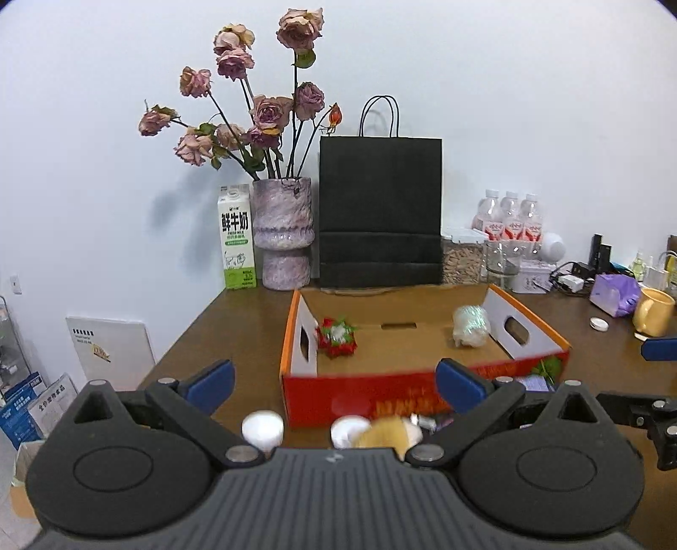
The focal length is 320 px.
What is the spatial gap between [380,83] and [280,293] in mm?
548

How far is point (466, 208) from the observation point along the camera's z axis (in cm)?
73.9

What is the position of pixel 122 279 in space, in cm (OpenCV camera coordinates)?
(-67.7, 1.0, 82.6)

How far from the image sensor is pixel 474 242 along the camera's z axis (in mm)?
649

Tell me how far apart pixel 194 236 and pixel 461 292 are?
0.666 m

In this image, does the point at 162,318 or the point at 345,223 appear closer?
the point at 345,223

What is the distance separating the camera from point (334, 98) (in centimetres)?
67.0

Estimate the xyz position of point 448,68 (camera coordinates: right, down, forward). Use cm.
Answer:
(27.2, -51.5, 62.9)

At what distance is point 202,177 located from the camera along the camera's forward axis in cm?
73.6

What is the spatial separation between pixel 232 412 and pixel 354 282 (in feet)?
1.361

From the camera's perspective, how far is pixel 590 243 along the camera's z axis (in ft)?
2.442

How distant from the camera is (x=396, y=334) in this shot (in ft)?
1.629

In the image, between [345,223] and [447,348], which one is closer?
[447,348]

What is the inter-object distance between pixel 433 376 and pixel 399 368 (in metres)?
0.126

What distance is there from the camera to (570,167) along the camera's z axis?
2.239 ft

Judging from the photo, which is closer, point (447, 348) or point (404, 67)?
point (447, 348)

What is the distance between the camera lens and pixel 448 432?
6.7 cm

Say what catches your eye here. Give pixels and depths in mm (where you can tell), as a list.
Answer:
- crumpled clear wrapper [471, 325]
- black paper bag [381, 211]: 642 mm
- open cardboard box [423, 393]: 290 mm
- milk carton [235, 241]: 679 mm
- glass [502, 262]
- yellow mug [654, 313]
